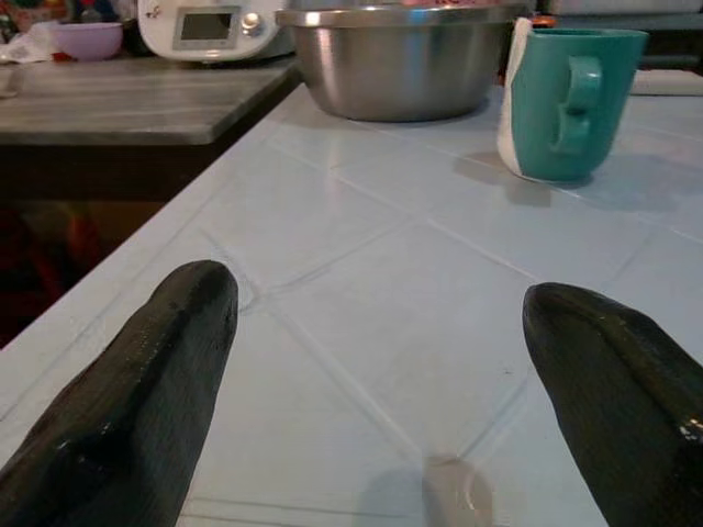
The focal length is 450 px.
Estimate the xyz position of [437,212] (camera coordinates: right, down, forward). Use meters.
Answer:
(0.051, -0.031, 0.278)

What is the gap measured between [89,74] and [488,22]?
28.08 inches

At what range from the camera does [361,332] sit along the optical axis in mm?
183

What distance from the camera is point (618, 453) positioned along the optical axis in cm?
6.9

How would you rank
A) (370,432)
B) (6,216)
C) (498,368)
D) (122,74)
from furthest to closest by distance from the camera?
(6,216) > (122,74) > (498,368) > (370,432)

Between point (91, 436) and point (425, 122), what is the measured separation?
451 mm

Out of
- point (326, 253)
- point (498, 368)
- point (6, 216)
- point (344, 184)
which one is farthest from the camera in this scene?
point (6, 216)

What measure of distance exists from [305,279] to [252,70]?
25.34 inches

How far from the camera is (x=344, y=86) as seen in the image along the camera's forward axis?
17.70 inches

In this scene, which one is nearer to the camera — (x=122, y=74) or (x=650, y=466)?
(x=650, y=466)

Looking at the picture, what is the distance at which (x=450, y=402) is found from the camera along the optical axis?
0.152 m

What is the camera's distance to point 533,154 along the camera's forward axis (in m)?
0.294

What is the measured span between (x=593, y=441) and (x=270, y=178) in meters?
0.297

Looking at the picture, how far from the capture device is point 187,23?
78.0cm

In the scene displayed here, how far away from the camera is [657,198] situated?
291 millimetres

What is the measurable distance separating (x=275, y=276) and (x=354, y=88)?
11.55 inches

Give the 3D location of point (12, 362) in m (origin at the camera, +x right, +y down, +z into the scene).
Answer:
(-0.133, 0.039, 0.171)

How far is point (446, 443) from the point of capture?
5.46 inches

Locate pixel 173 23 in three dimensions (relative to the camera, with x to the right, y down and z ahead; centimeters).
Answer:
(-32.6, -42.4, 78.5)

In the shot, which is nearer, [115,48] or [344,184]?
[344,184]

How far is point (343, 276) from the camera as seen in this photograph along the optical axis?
0.218 meters

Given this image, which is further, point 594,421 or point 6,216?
point 6,216

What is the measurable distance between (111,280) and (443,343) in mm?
164
